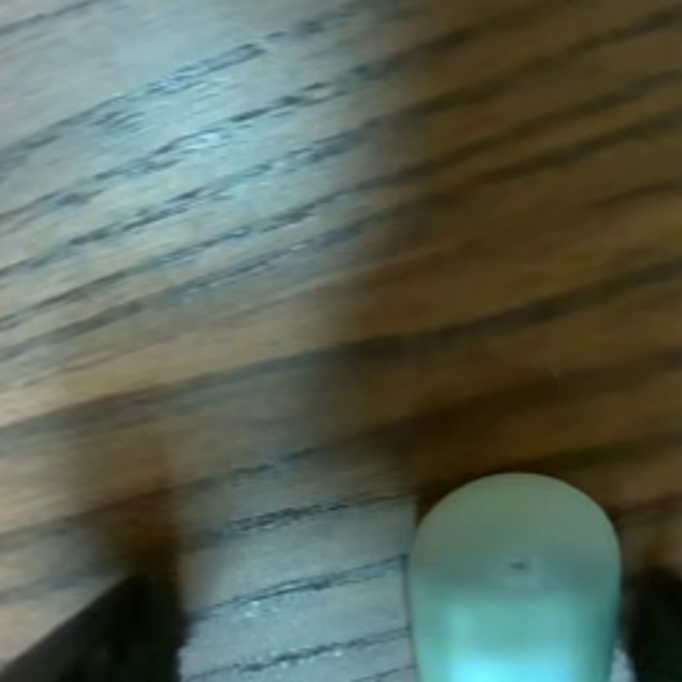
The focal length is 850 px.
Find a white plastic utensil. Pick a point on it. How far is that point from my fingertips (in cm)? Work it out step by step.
Where the fingertips would meet: at (388, 622), depth ≈ 9.5 cm
White plastic utensil: at (516, 540), depth ≈ 8.4 cm
Ahead = object depth − fingertip depth = 8.4 − 9.5 = -1.1 cm
Right of the fingertips ≈ 1.3 cm
Down from the fingertips ≈ -1.2 cm
Straight-line distance = √(ahead² + right² + down²) = √((-1.1)² + 1.3² + (-1.2)²) = 2.1 cm
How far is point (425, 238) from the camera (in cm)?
8.2
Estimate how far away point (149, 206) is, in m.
0.081
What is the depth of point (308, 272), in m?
0.083
